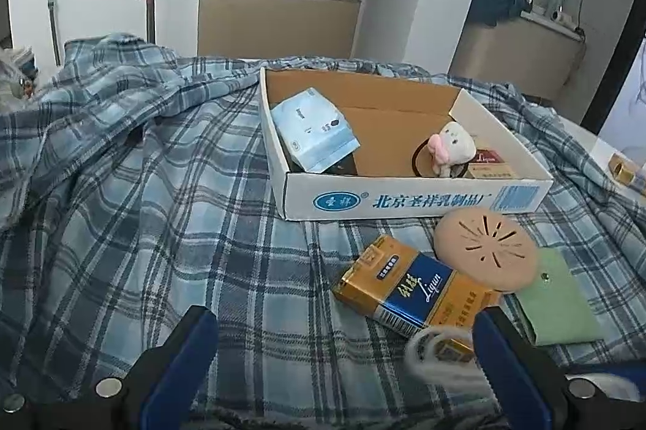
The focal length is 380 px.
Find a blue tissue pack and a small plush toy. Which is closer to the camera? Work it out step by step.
Blue tissue pack: at (313, 133), depth: about 24.8 cm
Small plush toy: at (450, 148), depth: about 30.6 cm
Comparison: 24.8 < 30.6
Answer: blue tissue pack
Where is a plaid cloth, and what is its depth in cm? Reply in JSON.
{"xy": [132, 224], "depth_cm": 22.7}
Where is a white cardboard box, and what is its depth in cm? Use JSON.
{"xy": [408, 200], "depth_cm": 26.5}
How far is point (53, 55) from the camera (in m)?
1.198
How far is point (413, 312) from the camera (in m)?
0.195
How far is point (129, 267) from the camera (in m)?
0.201
